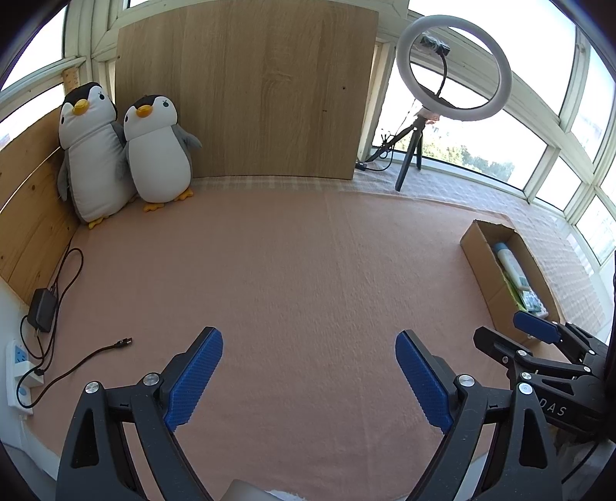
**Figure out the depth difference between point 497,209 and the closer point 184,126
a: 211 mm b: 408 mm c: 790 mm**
a

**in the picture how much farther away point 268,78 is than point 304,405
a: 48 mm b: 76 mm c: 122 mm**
c

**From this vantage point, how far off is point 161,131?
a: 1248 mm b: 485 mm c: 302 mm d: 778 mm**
c

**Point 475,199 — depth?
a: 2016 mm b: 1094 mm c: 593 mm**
c

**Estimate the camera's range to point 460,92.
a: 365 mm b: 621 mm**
a

